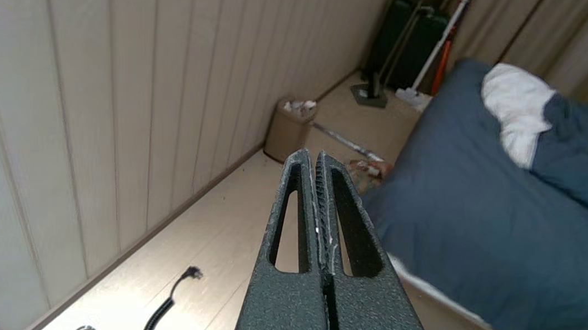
the blue bed at pixel (506, 208) depth: 112.4 centimetres.
depth reading for pixel (458, 269): 106.9 centimetres.
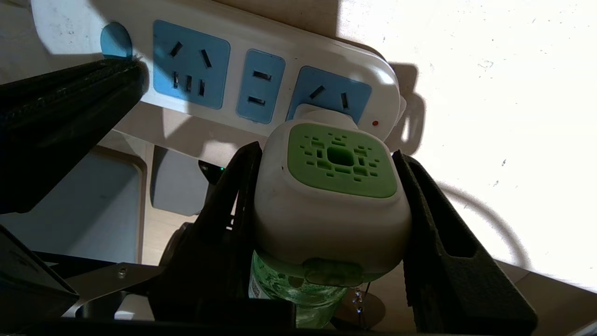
pixel (100, 216) depth: 92.3 centimetres.
depth reading for the small red indicator at pixel (375, 123): 14.8 centimetres.
